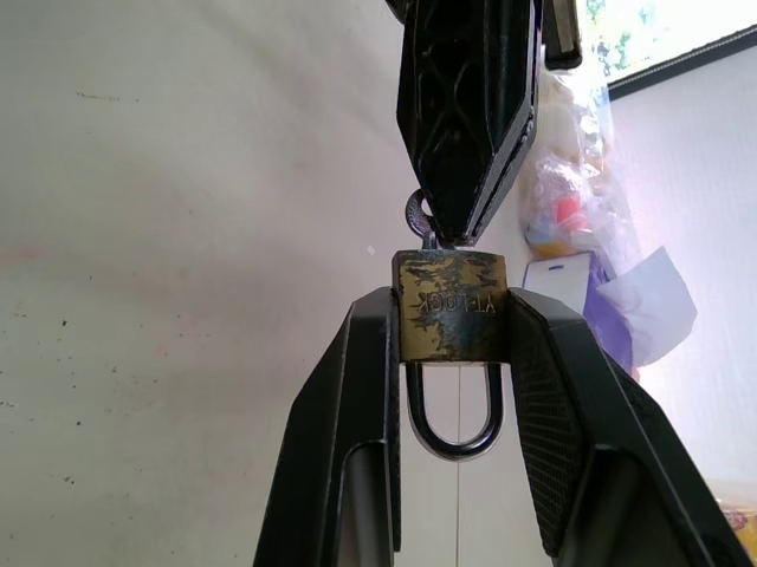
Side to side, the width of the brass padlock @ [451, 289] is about 0.02 metres.
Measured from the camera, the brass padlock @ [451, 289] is 0.10 metres away.
